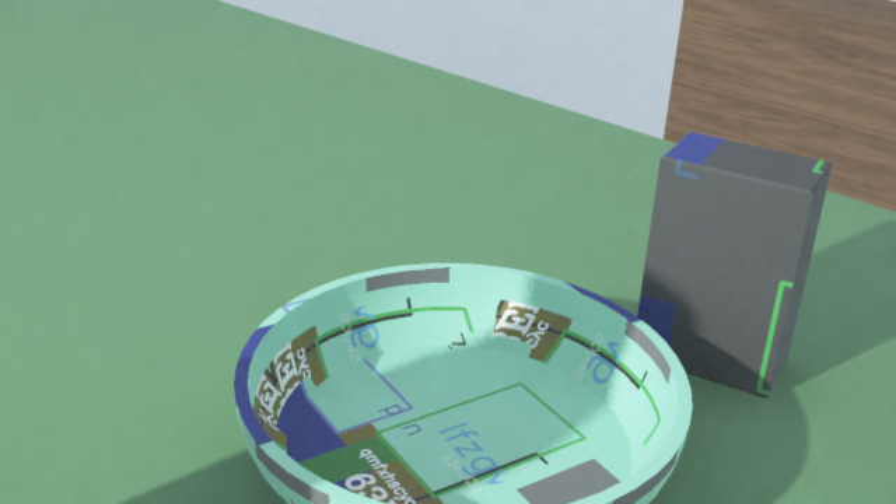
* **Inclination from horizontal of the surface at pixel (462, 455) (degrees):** 0
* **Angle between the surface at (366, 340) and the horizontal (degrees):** 53
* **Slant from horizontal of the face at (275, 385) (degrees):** 62
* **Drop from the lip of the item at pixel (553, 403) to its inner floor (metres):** 0.02
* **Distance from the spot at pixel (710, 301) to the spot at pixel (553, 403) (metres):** 0.06
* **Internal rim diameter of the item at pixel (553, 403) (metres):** 0.11
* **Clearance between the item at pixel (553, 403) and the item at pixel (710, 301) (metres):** 0.02
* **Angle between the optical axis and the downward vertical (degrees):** 63
